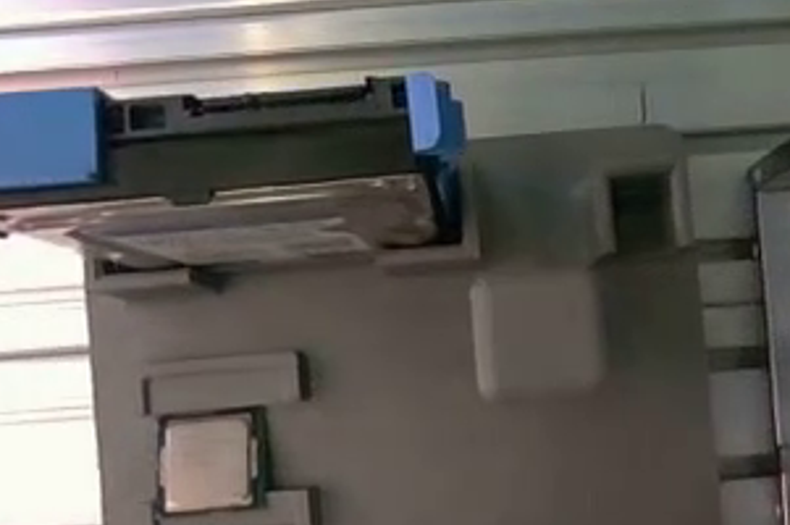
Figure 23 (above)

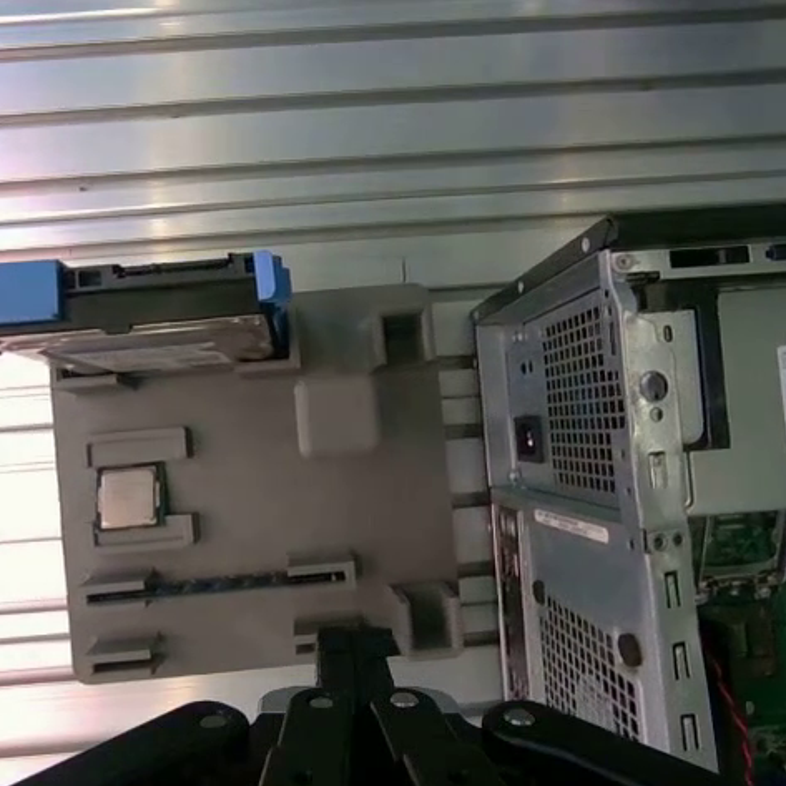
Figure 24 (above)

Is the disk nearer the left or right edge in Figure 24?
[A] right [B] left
[B]
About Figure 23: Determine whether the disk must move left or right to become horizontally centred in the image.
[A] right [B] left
[A]
